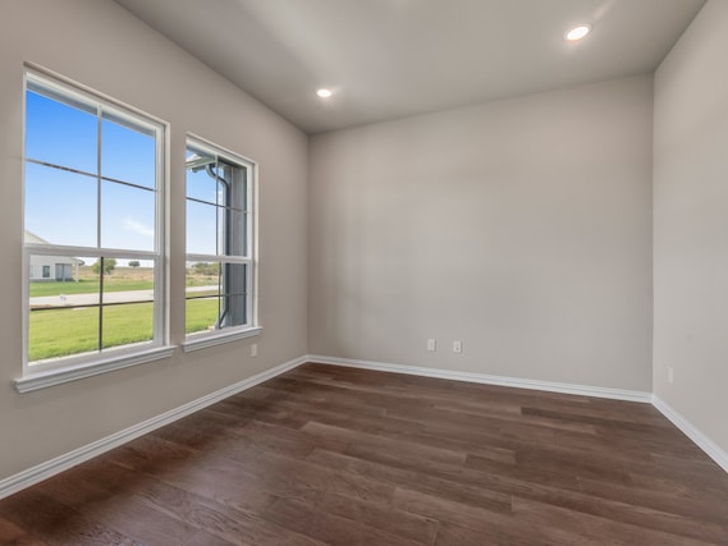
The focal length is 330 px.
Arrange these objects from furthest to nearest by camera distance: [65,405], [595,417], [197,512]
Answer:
1. [595,417]
2. [65,405]
3. [197,512]

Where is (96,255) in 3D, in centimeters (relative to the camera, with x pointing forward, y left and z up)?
(204, 171, 11)

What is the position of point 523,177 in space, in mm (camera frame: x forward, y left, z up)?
(3215, -1554, 935)

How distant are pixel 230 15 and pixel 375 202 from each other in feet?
7.00

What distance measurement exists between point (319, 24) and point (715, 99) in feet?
8.50

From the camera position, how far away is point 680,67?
245cm

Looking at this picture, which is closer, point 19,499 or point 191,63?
point 19,499

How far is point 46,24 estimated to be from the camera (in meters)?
1.77

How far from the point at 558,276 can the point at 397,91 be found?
2.34 m

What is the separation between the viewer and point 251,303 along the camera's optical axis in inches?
131

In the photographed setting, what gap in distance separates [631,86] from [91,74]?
4145 mm

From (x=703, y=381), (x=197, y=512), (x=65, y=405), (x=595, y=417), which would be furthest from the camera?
(x=595, y=417)

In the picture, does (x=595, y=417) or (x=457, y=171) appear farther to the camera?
(x=457, y=171)

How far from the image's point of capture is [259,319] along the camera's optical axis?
10.9 feet

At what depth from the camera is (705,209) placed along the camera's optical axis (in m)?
2.15

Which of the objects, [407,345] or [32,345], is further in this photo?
[407,345]

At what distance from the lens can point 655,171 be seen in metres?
2.80

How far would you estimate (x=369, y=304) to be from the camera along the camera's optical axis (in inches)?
151

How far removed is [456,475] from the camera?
1841mm

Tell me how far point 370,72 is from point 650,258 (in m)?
2.91

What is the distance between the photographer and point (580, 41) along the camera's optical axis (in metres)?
2.48

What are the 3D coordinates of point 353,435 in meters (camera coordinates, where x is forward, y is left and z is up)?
(2.28, 0.07, -1.14)

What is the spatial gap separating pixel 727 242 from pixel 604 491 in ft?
5.21
